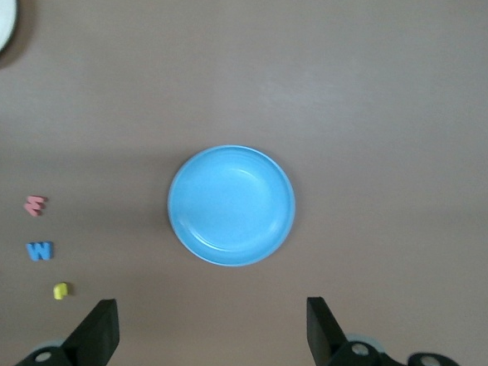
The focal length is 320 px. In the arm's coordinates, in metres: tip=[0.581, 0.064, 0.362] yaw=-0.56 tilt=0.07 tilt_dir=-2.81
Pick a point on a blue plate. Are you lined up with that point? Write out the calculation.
Blue plate: at (231, 200)
Where the gripper would land: (235, 184)
Error right in the picture ≈ -0.007 m
Error up in the picture ≈ -0.027 m
Picture right, in the arm's axes = (cos(yaw), sin(yaw)) = (cos(-0.56), sin(-0.56)) = (0.847, -0.531)
Picture up, in the arm's axes = (-sin(yaw), cos(yaw)) = (0.531, 0.847)
Move = error right × picture right + error up × picture up = -0.007 × (0.847, -0.531) + (-0.027) × (0.531, 0.847) = (-0.020, -0.019) m
New position = tip + move = (0.581, 0.064) + (-0.020, -0.019) = (0.561, 0.045) m
Length of the move = √((-0.020)² + (-0.019)²) = 0.028 m
Lined up (within 0.02 m)? 0.028 ≥ 0.02, so no
